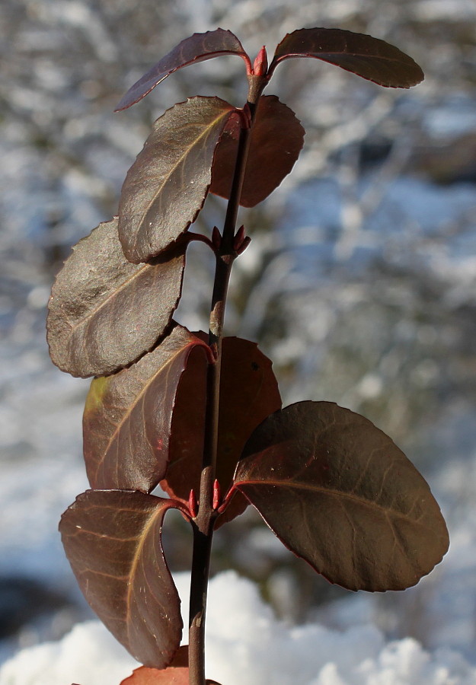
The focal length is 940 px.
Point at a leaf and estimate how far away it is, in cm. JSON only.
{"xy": [343, 498], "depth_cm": 18.5}
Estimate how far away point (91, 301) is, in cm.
19.1
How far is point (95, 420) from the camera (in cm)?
19.6
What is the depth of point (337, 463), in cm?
18.7
